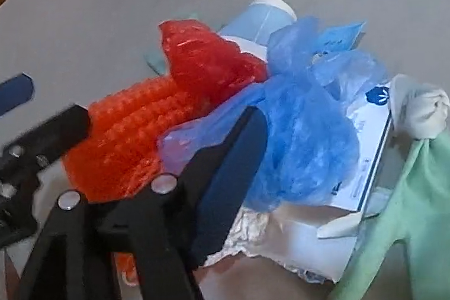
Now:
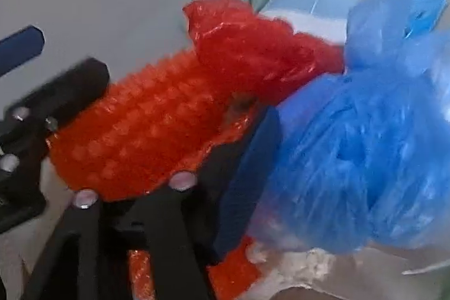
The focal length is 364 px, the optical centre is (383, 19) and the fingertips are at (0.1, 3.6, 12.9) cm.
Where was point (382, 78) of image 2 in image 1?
[288, 80]
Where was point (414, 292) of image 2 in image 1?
[330, 254]
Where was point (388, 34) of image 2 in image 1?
[296, 50]
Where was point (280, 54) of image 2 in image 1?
[230, 65]
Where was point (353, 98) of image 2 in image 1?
[266, 89]
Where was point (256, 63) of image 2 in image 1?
[213, 71]
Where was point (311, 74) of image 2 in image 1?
[250, 82]
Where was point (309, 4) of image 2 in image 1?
[252, 34]
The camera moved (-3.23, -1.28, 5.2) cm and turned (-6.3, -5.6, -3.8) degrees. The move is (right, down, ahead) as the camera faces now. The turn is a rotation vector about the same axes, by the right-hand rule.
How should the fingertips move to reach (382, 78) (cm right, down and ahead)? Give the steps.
In image 1: (288, 80)
Lens distortion: too large to triangulate
Depth by eye ≈ 12.7 cm
Right of the camera = (x - centre x) × depth / focal length = (382 - 383) × 12.7 / 364 = 0.0 cm
Down from the camera = (y - centre y) × depth / focal length = (78 - 19) × 12.7 / 364 = 2.1 cm
Offset = (right, down, depth) - fingertips = (0.0, 2.1, 12.7) - (0.1, 3.6, 12.9) = (-0.1, -1.5, -0.2) cm
Between the fingers? maybe
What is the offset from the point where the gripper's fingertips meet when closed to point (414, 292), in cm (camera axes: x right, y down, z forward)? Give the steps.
In image 1: (330, 254)
Lens distortion: too large to triangulate
Depth by eye ≈ 12.0 cm
Right of the camera ≈ 1.3 cm
Down from the camera ≈ 11.4 cm
Offset = (right, down, depth) - fingertips = (1.3, 11.4, 12.0) - (0.1, 3.6, 12.9) = (1.2, 7.8, -0.9) cm
Between the fingers? no
